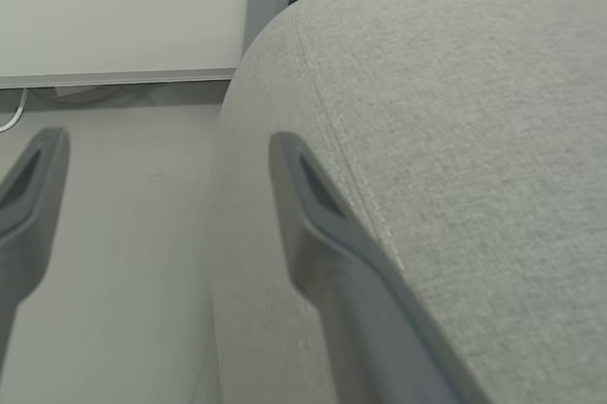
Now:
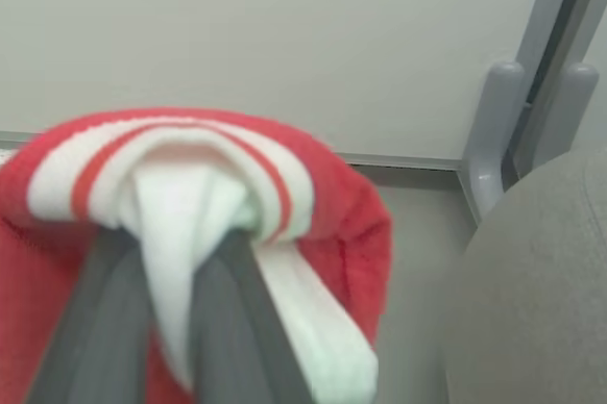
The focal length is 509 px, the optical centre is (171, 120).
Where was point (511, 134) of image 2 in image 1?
hidden
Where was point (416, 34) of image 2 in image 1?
out of view
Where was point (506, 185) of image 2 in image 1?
hidden
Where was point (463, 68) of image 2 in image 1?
out of view
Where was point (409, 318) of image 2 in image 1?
[198, 224]
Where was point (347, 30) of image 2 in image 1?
out of view
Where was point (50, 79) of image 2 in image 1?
out of view
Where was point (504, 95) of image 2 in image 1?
out of view
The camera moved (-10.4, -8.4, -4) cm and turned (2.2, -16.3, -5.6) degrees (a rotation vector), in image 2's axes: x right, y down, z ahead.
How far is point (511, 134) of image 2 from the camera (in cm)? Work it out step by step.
Same point in image 1: hidden, so can't triangulate
Estimated depth ≈ 67.5 cm
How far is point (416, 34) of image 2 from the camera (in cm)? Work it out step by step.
Same point in image 1: out of view, so can't triangulate
Estimated depth ≈ 60.8 cm
